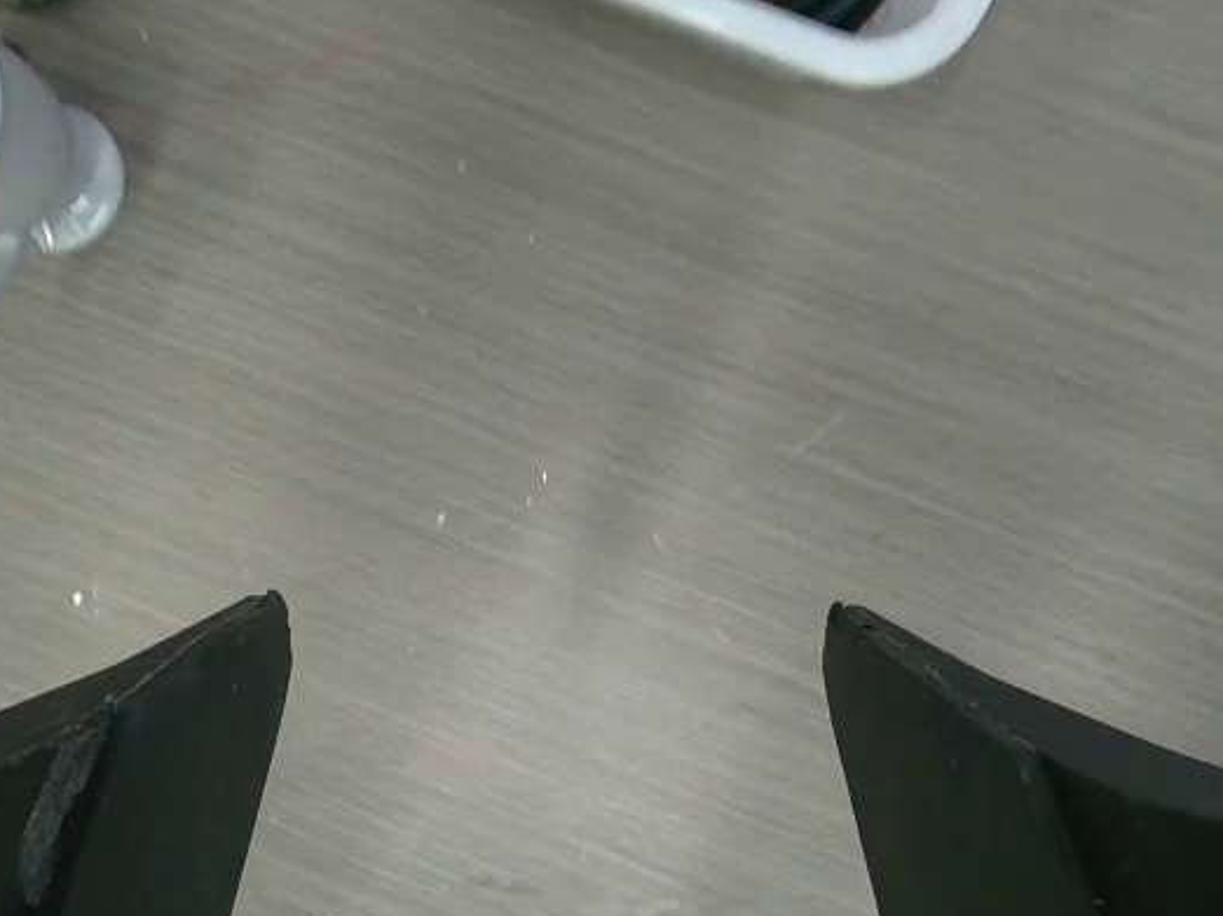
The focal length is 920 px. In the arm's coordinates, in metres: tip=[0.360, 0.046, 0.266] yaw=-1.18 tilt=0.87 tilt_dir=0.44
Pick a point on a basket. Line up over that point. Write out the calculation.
Basket: at (938, 1)
Where the gripper would land: (601, 554)
Offset right in the picture ≈ 0.106 m
Offset up in the picture ≈ 0.175 m
Picture right, in the arm's axes = (cos(yaw), sin(yaw)) = (cos(-1.18), sin(-1.18)) = (0.381, -0.925)
Picture up, in the arm's axes = (-sin(yaw), cos(yaw)) = (0.925, 0.381)
Move = offset right * picture right + offset up * picture up = 0.106 * (0.381, -0.925) + 0.175 * (0.925, 0.381) = (0.202, -0.031) m
Goal = tip + move = (0.360, 0.046) + (0.202, -0.031) = (0.562, 0.015) m
Length of the move = sqrt(0.202^2 + (-0.031)^2) = 0.204 m
Lined up already (within 0.02 m)? 0.204 >= 0.02, so no
